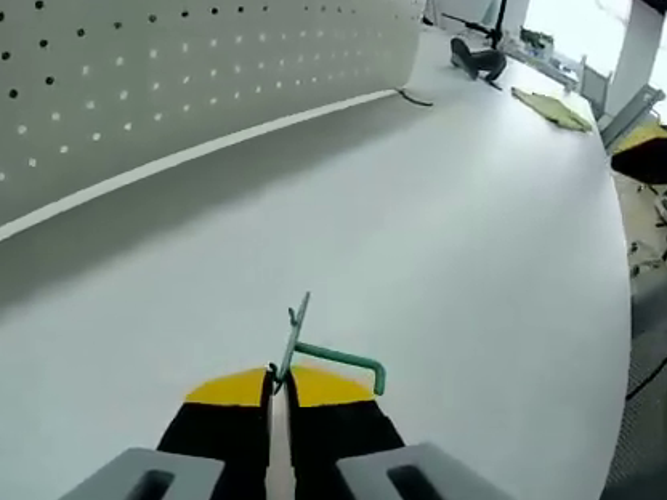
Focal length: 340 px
Q1. How far off is pixel (109, 266) from whoever took this picture?
A1. About 17.6 centimetres.

Q2. Along the viewing direction, how far away is pixel (465, 422)?
A2. About 16.0 centimetres.

Q3. Along the viewing direction, how far away is pixel (403, 335)?
A3. About 19.4 centimetres.

